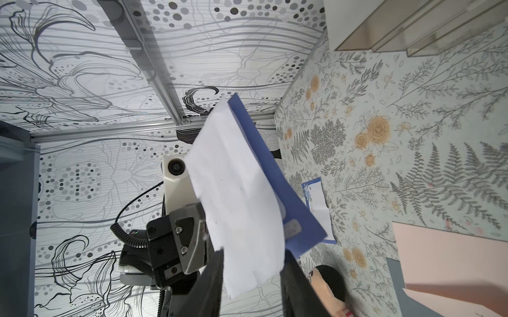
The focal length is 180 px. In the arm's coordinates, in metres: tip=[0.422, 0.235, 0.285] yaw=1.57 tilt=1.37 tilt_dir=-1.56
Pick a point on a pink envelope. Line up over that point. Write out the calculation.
Pink envelope: pixel (454, 265)
Where the gripper would land: (273, 255)
Offset right in the image ≈ -0.031 m, after correcting for the viewing angle (in raw pixels, the point is right of the landing spot)
Offset up in the image ≈ -0.130 m
Image right, in the arm's axes = (cos(yaw), sin(yaw)) = (cos(1.57), sin(1.57)) = (0.001, 1.000)
Image up, in the arm's axes = (-sin(yaw), cos(yaw)) = (-1.000, 0.001)
Move = offset right × image right + offset up × image up = -0.031 × (0.001, 1.000) + (-0.130) × (-1.000, 0.001) = (0.130, -0.031) m
Target = tip + move = (0.422, 0.235) + (0.130, -0.031) = (0.552, 0.204) m
Length of the move = √(0.130² + (-0.031)²) = 0.134 m
Lined up to begin with (within 0.02 m)? 0.134 ≥ 0.02, so no
